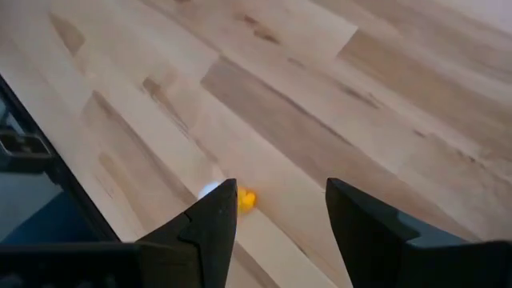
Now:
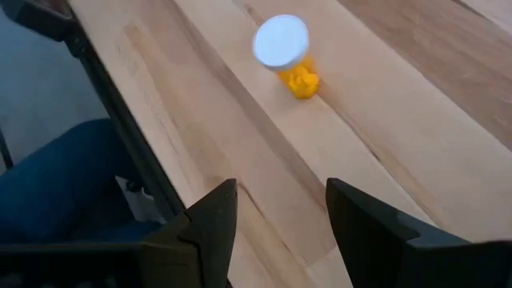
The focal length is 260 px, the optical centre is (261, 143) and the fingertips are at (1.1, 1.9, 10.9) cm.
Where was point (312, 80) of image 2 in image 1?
[250, 199]
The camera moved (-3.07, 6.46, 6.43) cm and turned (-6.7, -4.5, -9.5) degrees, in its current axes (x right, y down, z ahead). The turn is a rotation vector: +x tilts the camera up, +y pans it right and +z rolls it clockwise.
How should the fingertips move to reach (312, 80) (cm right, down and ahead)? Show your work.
In image 1: (250, 199)
Lens distortion: small
Corrected for the turn = (250, 199) rotated by (6.7, 4.5, 9.5) degrees = (264, 167)
Shift in y = 167 − 80 = 87 px
Pixels from centre = 167 − 143 = 24 px
Depth = (focal length × move down − pixels from centre × move ahead) / shift = (260 × 6.46 − 24 × 6.43) / 87 = (1679.6 − 154.32) / 87 = 1525.28 / 87 = 17.5 cm
Right of the camera = (x − centre x) × depth / focal length = (312 − 261) × 17.5 / 260 = 3.4 cm
Down from the camera = (y − centre y) × depth / focal length = (80 − 143) × 17.5 / 260 = -4.2 cm
Offset = (right, down, depth) − fingertips = (3.4, -4.2, 17.5) − (1.1, 1.9, 10.9) = (2.3, -6.1, 6.6) cm
Would closing now pinch that exact spot? no
